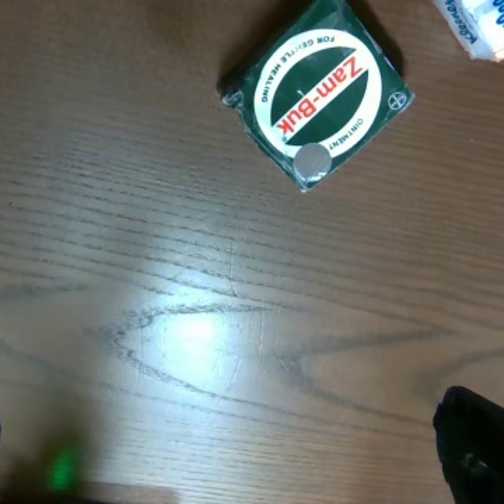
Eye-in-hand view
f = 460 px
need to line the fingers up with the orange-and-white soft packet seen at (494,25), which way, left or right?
right
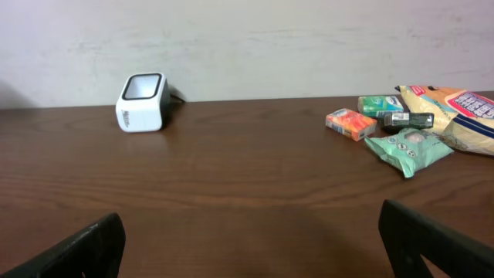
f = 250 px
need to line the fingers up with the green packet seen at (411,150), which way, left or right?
right
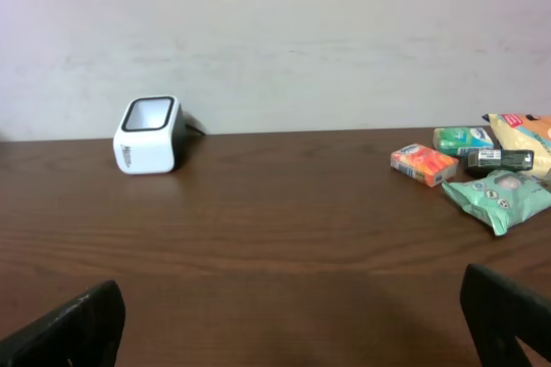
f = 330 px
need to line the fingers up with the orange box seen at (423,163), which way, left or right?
right
